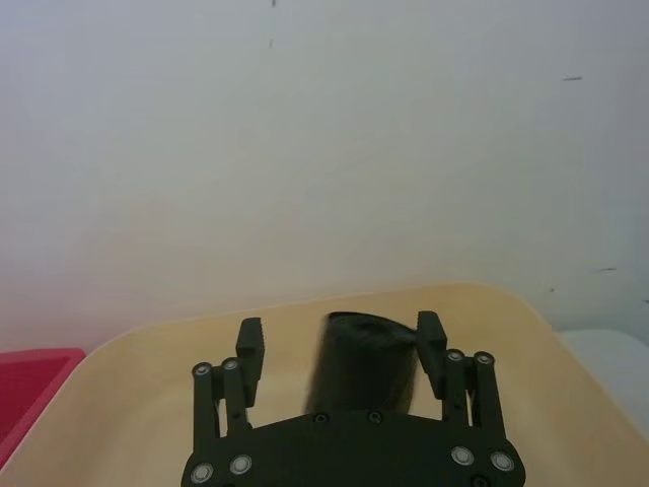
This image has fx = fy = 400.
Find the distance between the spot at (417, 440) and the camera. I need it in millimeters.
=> 106 mm.
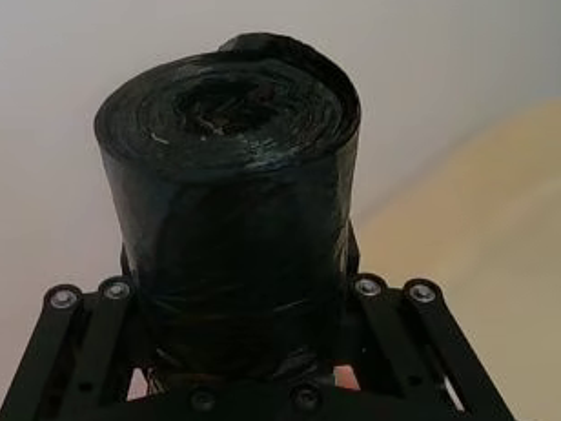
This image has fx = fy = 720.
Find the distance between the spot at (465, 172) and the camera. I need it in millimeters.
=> 653 mm.
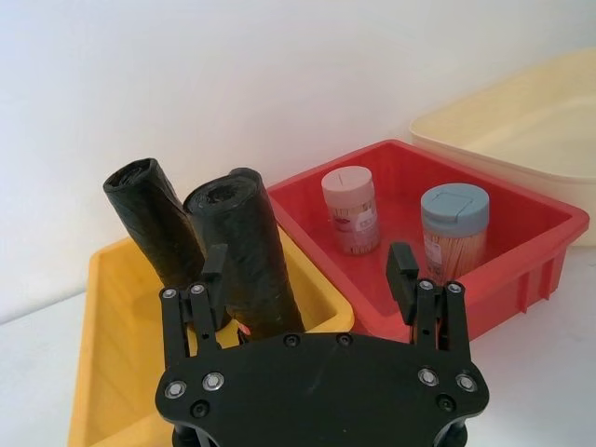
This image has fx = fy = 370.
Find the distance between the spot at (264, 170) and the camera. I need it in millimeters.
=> 458 mm.
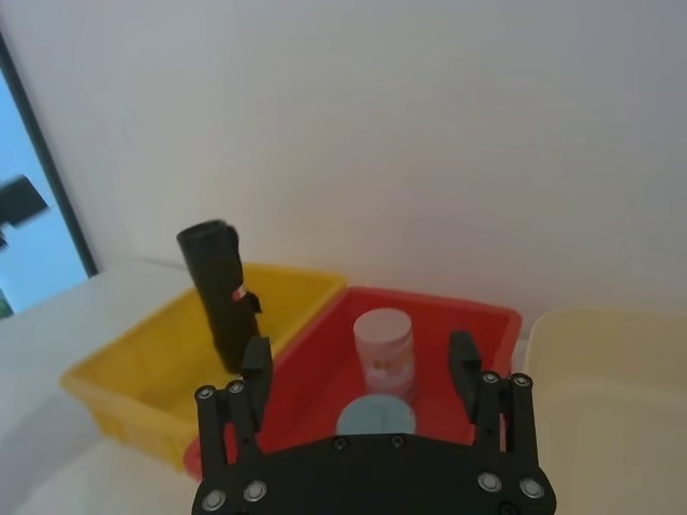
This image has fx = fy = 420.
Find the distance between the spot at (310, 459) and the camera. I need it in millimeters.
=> 109 mm.
